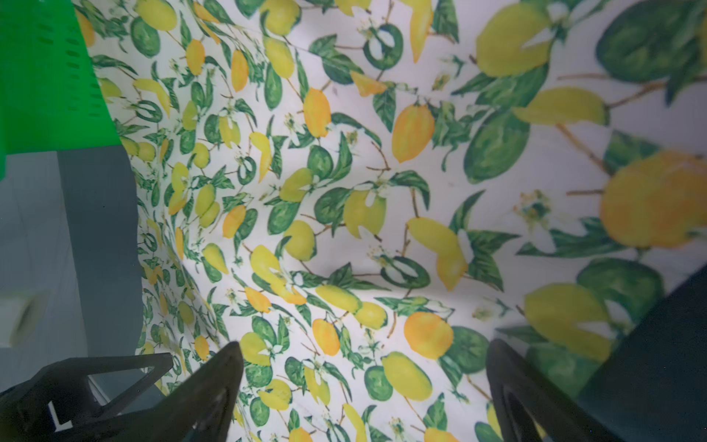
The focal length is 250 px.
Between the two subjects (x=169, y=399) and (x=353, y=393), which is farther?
(x=353, y=393)

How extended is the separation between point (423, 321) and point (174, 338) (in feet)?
0.84

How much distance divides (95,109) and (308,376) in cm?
25.3

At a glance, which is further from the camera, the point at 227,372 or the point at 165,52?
the point at 165,52

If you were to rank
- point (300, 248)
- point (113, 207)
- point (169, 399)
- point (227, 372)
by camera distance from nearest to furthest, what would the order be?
point (169, 399)
point (227, 372)
point (300, 248)
point (113, 207)

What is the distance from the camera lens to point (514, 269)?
95mm

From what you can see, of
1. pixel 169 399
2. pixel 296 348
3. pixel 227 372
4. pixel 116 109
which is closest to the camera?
pixel 169 399

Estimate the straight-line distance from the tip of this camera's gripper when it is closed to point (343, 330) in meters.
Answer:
0.05

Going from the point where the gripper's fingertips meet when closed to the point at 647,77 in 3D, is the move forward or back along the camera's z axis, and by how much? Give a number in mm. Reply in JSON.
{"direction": "back", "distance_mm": 23}

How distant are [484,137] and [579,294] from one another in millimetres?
61

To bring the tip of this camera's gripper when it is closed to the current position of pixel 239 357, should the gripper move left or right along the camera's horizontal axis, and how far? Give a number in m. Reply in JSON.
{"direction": "left", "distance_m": 0.047}

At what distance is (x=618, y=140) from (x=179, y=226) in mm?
254

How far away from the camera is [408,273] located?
0.371 feet

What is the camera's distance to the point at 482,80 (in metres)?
0.09

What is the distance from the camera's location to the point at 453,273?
0.10 m

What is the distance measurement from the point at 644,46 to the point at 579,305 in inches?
3.02

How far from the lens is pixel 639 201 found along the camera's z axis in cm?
7.6

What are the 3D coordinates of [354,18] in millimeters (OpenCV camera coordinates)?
(-3, -81, 109)

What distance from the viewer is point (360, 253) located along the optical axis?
0.12m

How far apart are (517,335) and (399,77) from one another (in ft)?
0.36

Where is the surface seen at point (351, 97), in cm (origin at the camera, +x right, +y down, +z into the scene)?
(-0.4, -5.2, 11.7)

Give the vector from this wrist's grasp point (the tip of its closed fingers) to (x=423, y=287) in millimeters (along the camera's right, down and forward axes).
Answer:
(29, -20, 17)

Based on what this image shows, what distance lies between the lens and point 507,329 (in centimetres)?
9.8

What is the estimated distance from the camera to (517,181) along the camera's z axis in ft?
0.30

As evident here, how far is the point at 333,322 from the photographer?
0.14m

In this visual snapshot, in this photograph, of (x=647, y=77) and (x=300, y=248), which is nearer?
(x=647, y=77)

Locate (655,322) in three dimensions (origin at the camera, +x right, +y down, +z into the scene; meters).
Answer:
(0.093, 0.032, 0.078)
